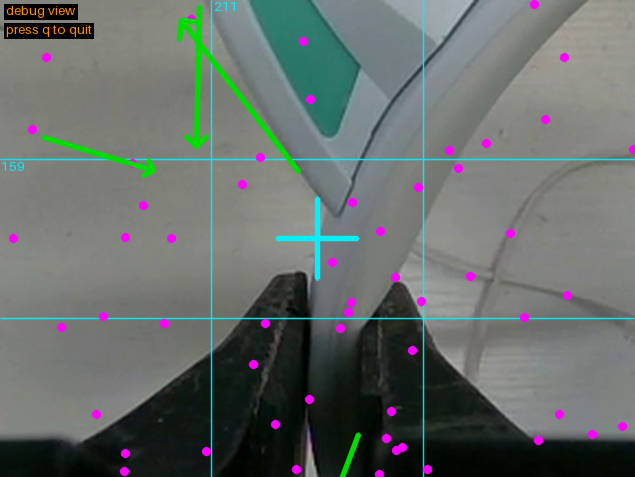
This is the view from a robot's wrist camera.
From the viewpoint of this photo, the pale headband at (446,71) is 106 mm away.
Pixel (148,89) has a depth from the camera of 280 mm.
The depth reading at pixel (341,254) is 118 mm.
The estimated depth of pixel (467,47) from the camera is 104 mm.
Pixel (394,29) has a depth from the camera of 106 mm.
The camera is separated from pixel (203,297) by 292 mm.
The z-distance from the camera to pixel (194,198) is 286 mm.
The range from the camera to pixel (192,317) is 292 mm.
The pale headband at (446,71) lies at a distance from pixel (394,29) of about 8 mm.
